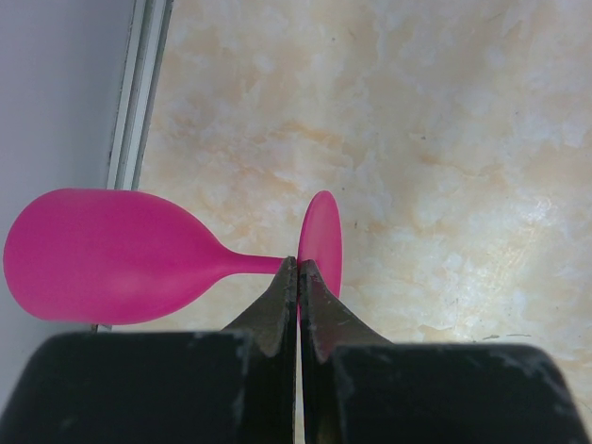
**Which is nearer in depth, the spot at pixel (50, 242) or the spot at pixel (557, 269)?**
the spot at pixel (50, 242)

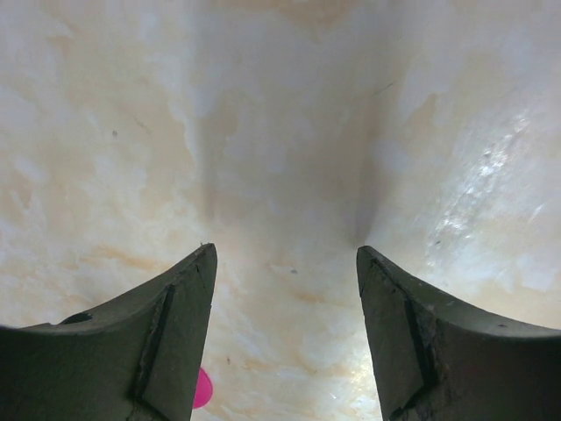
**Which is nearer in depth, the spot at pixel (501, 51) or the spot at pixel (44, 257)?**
the spot at pixel (501, 51)

